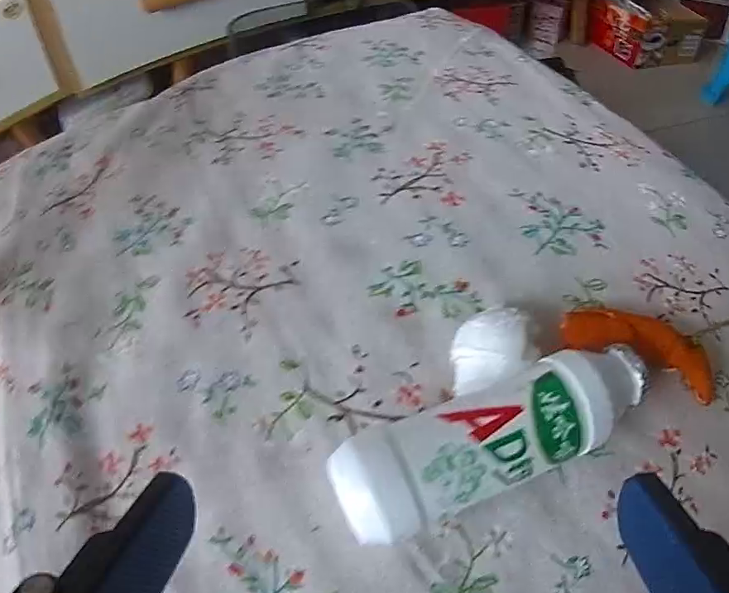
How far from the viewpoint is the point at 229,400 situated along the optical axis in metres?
0.199

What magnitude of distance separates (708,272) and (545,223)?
9.3cm

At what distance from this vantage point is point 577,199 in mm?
256

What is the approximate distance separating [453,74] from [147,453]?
0.304 metres

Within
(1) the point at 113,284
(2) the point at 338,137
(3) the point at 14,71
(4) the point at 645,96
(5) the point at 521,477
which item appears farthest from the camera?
(4) the point at 645,96

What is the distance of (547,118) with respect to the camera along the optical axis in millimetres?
301

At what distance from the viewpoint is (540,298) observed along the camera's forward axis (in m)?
0.219

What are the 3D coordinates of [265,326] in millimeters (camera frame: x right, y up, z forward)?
(-43, -13, 219)

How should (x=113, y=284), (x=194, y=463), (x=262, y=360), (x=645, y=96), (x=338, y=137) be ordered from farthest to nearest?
(x=645, y=96) > (x=338, y=137) > (x=113, y=284) > (x=262, y=360) > (x=194, y=463)

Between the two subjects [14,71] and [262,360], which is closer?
[262,360]

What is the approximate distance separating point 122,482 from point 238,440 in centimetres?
5.3

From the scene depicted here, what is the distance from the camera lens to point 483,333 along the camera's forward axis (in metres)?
0.189

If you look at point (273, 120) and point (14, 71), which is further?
point (14, 71)

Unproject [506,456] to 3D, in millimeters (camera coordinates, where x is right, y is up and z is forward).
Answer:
(43, -49, 145)

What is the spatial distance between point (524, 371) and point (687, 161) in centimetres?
85.4

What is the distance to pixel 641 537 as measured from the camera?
0.087 metres

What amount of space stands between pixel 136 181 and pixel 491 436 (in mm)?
254

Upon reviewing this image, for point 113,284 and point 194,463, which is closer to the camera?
point 194,463

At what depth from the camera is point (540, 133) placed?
0.292 meters

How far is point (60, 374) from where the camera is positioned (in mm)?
206

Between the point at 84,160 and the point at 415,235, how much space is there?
0.235m

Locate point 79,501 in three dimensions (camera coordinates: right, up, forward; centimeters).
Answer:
(-11.7, -7.9, 17.1)

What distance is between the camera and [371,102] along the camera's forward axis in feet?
1.043
